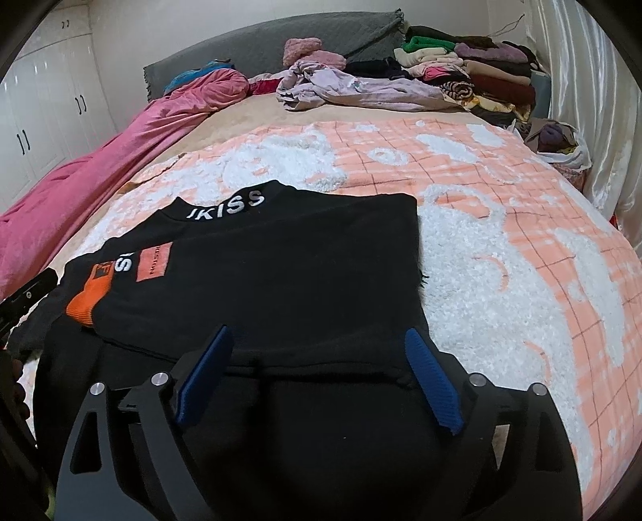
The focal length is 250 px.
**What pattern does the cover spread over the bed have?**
It has a peach and white pattern with thin grid lines and fluffy-looking white shapes.

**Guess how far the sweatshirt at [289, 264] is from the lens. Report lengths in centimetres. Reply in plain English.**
It's roughly 18.6 centimetres from the lens.

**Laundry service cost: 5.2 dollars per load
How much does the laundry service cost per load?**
The laundry service costs 5.2 dollars per load.

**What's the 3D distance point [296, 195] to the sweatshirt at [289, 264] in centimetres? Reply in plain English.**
9.5 centimetres or so.

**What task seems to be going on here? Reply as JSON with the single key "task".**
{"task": "folding clothes on a bed"}

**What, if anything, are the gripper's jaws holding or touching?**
The open jaws are over the black garment and don't appear to be gripping anything, though they may be touching the fabric.

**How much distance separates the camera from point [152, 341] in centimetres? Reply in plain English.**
Roughly 14.9 centimetres from the viewpoint.

